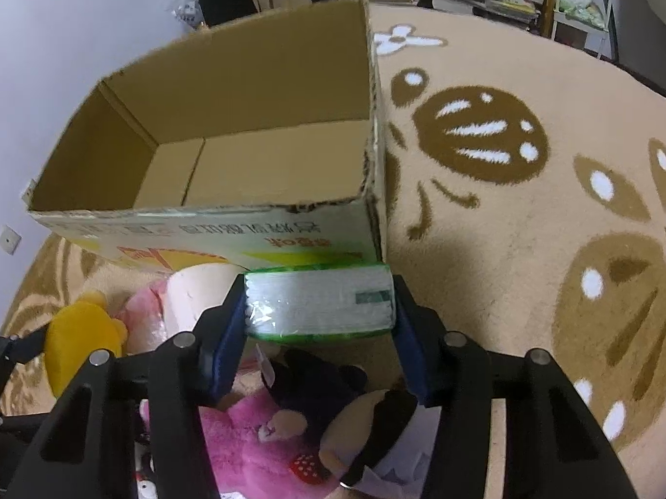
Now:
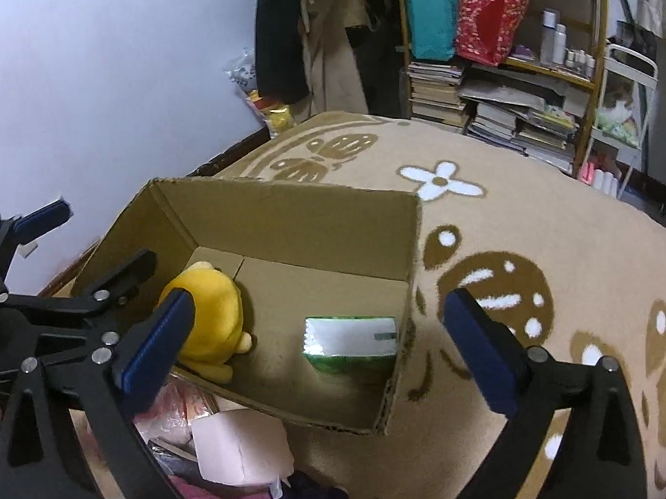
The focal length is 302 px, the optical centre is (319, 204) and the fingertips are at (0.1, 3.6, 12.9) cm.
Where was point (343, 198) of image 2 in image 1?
[285, 20]
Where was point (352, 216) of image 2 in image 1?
[300, 41]
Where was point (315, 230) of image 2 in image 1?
[266, 73]
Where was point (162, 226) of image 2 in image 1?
[118, 128]
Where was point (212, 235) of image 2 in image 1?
[168, 123]
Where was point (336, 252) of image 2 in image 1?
[293, 95]
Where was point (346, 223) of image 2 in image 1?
[296, 52]
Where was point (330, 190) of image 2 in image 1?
[271, 17]
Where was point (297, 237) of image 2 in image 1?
[250, 89]
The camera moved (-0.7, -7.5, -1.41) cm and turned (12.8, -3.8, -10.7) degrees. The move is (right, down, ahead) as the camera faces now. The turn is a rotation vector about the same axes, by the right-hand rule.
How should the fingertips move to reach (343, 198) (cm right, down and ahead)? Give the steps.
Match in image 1: (285, 20)
Lens distortion: too large to triangulate
Depth: about 20.6 cm
Right of the camera = (x - centre x) * depth / focal length = (343 - 319) * 20.6 / 302 = 1.6 cm
Down from the camera = (y - centre y) * depth / focal length = (198 - 204) * 20.6 / 302 = -0.4 cm
From the fingertips = (right, down, depth) - fingertips = (1.6, -0.4, 20.6) - (0.1, 3.6, 12.9) = (1.5, -4.0, 7.7) cm
Between the fingers? no
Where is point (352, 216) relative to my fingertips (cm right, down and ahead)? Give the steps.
Match in image 1: (300, 41)
Lens distortion: too large to triangulate
Depth: about 21.6 cm
Right of the camera = (x - centre x) * depth / focal length = (352 - 319) * 21.6 / 302 = 2.4 cm
Down from the camera = (y - centre y) * depth / focal length = (216 - 204) * 21.6 / 302 = 0.9 cm
From the fingertips = (right, down, depth) - fingertips = (2.4, 0.9, 21.6) - (0.1, 3.6, 12.9) = (2.3, -2.7, 8.7) cm
Between the fingers? no
